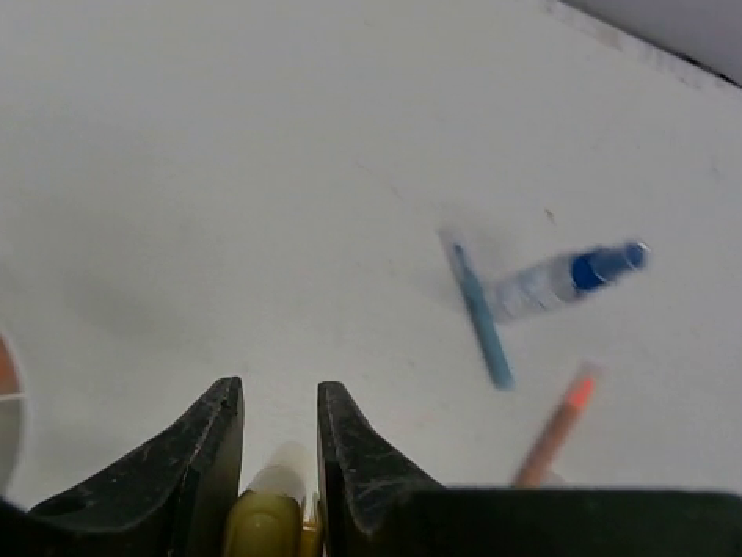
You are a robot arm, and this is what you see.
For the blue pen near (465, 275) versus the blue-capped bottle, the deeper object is the blue pen.
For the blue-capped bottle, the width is 28 mm.
